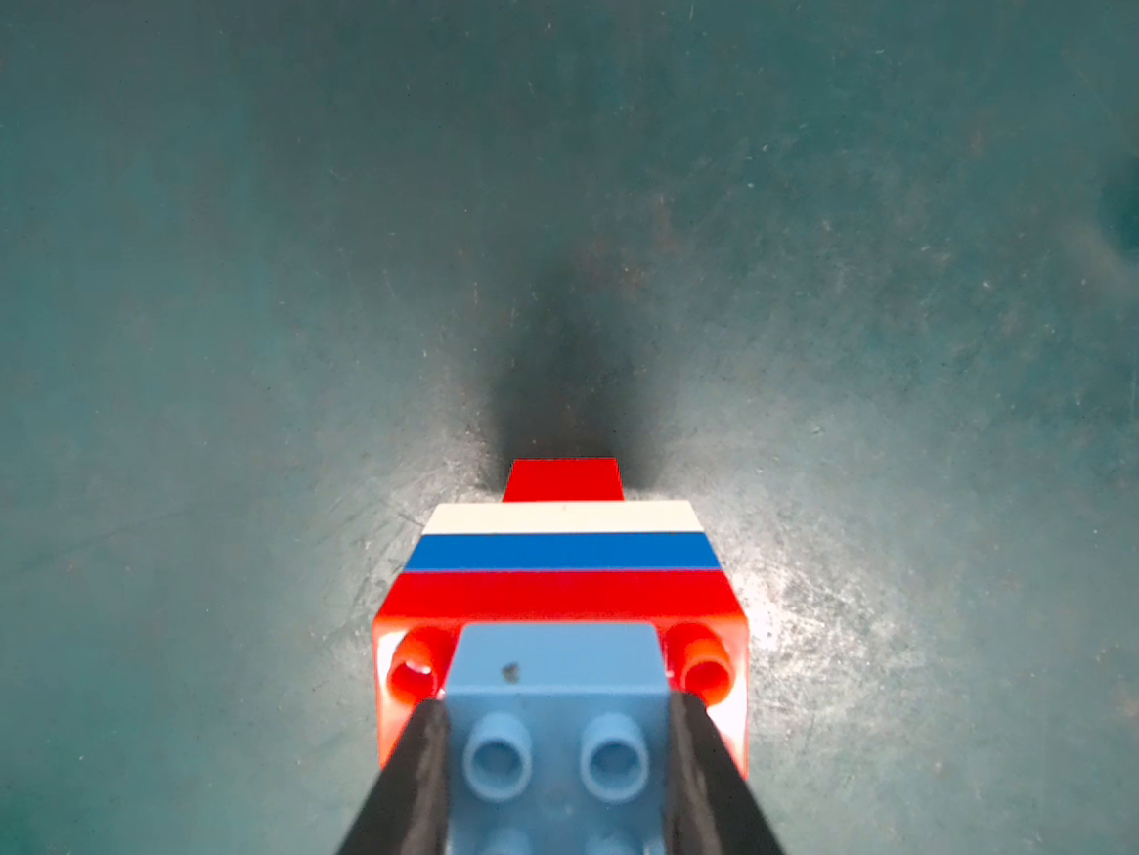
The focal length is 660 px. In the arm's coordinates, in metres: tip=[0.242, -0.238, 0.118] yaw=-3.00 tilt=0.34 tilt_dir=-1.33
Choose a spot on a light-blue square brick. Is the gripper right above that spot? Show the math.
Light-blue square brick: at (555, 774)
Where the gripper would land: (553, 752)
Error right in the image ≈ 0.000 m
Error up in the image ≈ 0.003 m
Image right, in the arm's axes = (cos(yaw), sin(yaw)) = (cos(-3.00), sin(-3.00)) = (-0.990, -0.141)
Image up, in the arm's axes = (-sin(yaw), cos(yaw)) = (0.141, -0.990)
Move = error right * image right + error up * image up = 0.000 * (-0.990, -0.141) + 0.003 * (0.141, -0.990) = (0.000, -0.003) m
New position = tip + move = (0.242, -0.238) + (0.000, -0.003) = (0.242, -0.241) m
Length of the move = sqrt(0.000^2 + (-0.003)^2) = 0.003 m
Lined up (within 0.02 m)? 0.003 < 0.02, so yes
